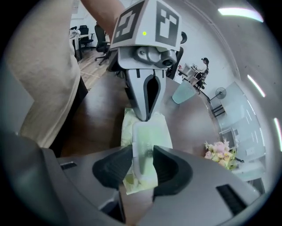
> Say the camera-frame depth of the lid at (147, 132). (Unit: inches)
About 4.8 in
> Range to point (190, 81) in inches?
About 116.6 in
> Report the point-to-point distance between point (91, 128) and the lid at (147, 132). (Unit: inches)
About 5.4 in
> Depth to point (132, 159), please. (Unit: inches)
About 4.3 in
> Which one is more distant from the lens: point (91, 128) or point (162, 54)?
Point (91, 128)
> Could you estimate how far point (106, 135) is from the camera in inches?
About 5.7 in
